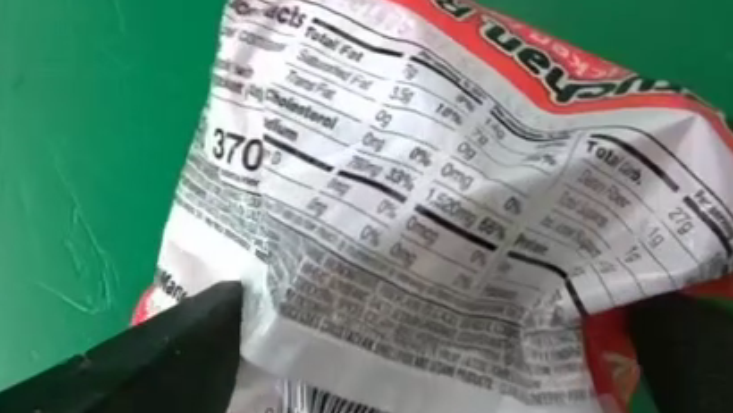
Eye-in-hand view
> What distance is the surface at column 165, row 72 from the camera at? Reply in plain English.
The surface at column 165, row 72 has a depth from the camera of 5.8 in.
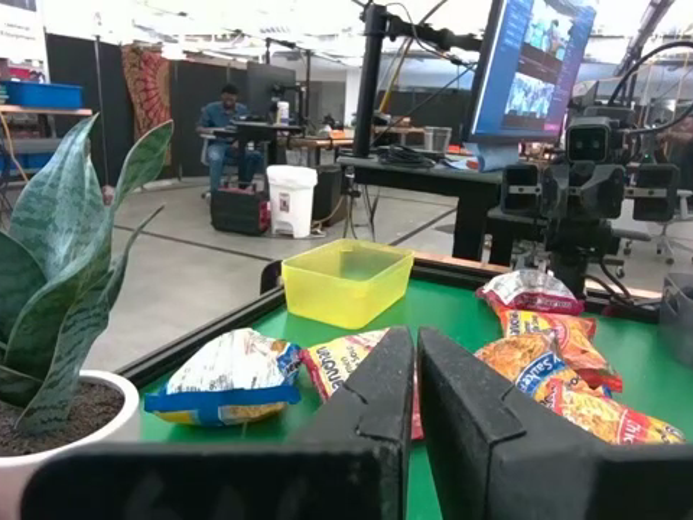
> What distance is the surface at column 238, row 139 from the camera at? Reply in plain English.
The surface at column 238, row 139 has a depth from the camera of 179.4 in.
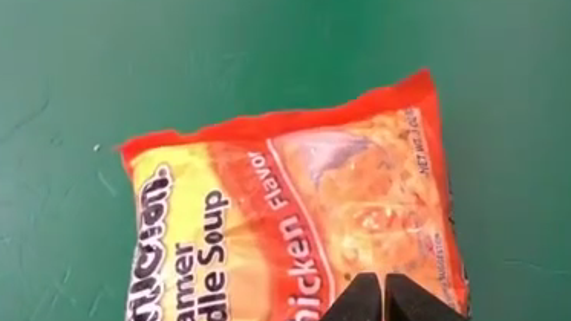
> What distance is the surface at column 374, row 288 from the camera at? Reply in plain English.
The surface at column 374, row 288 has a depth from the camera of 3.7 in.
